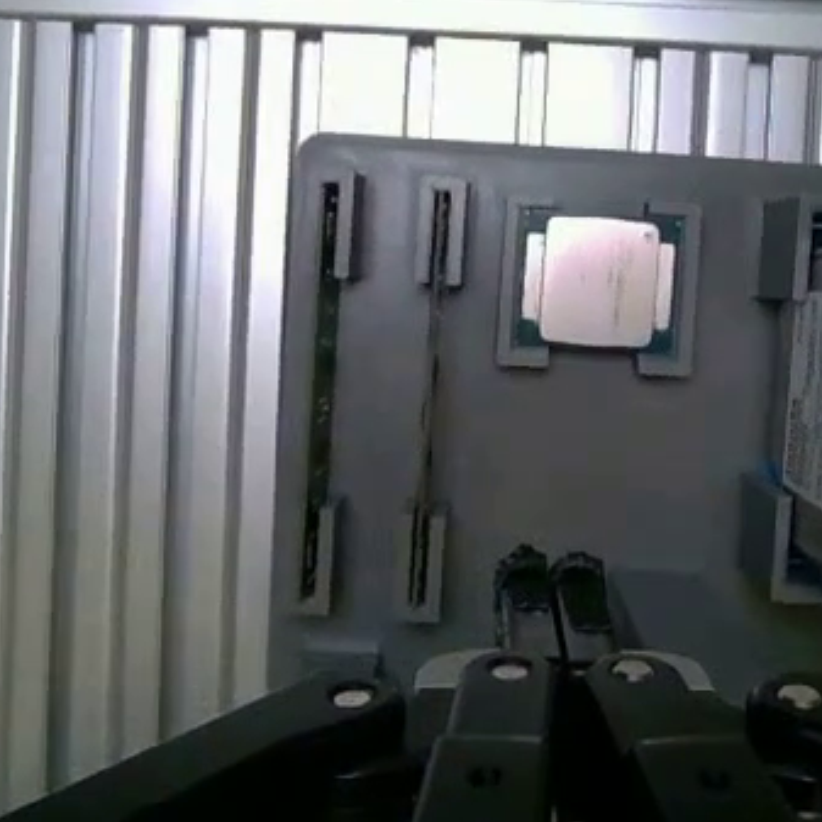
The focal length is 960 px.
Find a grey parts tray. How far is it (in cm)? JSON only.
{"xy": [608, 447], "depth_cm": 32.6}
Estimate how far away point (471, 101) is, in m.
0.336
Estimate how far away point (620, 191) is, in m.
0.325
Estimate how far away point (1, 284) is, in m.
0.341
